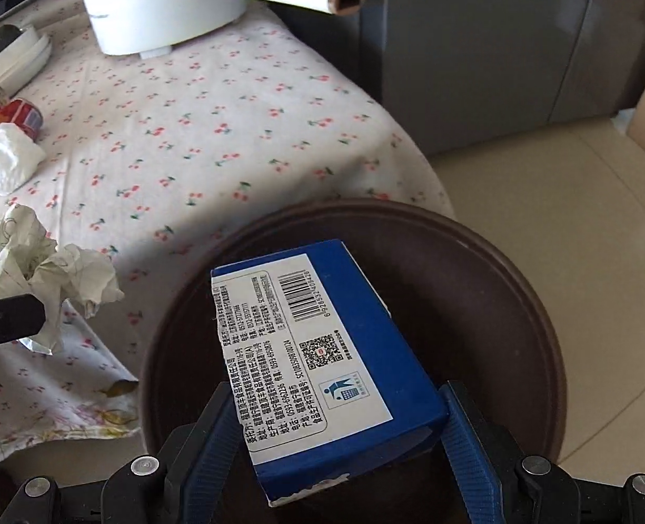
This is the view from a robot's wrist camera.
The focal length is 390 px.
From this vantage point, how far off is the blue box @ (325, 359)?
1: 18.5 centimetres
2: 9.5 centimetres
2: 9.5 centimetres
Does the gap between the lens and the brown bin @ (514, 296) exceed 50 centimetres?
1: Yes
2: No
2: No
In terms of distance to the camera, which is greater: the point at (386, 24) or the point at (249, 392)?
1: the point at (386, 24)
2: the point at (249, 392)
1: the point at (386, 24)
How far off is the point at (369, 23) from whoever took this picture?
1: 94.8 centimetres
2: 44.4 centimetres
3: 20.8 centimetres
4: 9.7 centimetres
2: 44.4 centimetres
Judging by depth only, is the point at (475, 26) nearer to the viewer than the point at (438, 397)?
1: No
2: Yes
1: No
